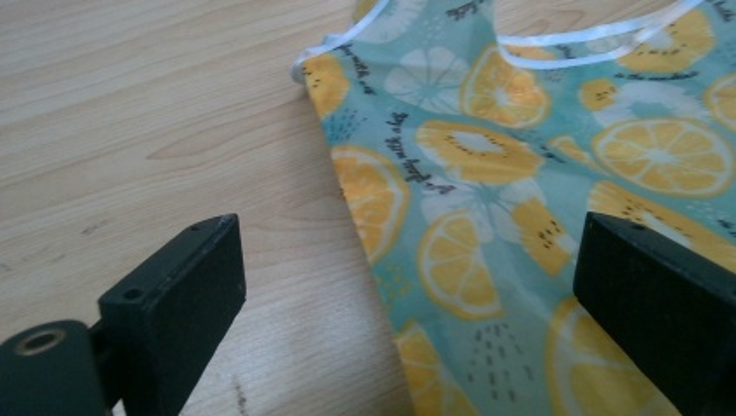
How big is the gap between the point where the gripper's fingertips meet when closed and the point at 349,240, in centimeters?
5.4

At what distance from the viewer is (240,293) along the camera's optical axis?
95 mm

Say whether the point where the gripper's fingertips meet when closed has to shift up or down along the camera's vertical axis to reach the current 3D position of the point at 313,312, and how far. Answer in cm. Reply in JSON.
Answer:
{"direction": "down", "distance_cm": 3.5}

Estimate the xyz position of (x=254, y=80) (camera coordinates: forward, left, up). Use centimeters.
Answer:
(20.0, 6.1, 6.8)

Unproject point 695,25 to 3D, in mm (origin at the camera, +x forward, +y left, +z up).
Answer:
(207, -180, 101)

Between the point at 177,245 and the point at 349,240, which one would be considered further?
the point at 349,240

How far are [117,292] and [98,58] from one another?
203 millimetres

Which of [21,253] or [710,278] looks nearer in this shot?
[710,278]

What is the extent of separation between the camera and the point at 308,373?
0.14 meters

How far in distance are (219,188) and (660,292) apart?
163 mm

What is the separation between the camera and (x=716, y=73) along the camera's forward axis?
0.628 feet

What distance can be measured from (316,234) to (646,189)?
0.481 ft

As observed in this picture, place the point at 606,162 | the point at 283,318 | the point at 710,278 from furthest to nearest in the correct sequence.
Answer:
the point at 606,162 > the point at 283,318 > the point at 710,278

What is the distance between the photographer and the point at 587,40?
21.4cm

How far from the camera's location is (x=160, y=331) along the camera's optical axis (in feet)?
0.20

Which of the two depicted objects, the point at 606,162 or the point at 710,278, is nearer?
the point at 710,278

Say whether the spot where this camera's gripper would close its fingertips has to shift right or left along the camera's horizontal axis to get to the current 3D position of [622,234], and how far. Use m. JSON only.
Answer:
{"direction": "right", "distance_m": 0.045}

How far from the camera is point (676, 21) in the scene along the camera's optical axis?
0.697 feet

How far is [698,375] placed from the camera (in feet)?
0.21

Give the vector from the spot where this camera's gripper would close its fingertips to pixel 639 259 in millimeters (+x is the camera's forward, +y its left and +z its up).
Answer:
(-38, -45, -3)

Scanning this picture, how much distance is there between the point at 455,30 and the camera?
180 millimetres

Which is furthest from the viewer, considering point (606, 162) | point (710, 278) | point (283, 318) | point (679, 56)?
point (679, 56)

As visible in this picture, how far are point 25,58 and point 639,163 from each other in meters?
0.32

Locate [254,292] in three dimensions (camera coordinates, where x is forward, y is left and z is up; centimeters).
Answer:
(15.4, 4.7, -3.4)

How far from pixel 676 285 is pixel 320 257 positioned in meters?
0.12

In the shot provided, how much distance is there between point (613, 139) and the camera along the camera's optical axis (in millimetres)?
181
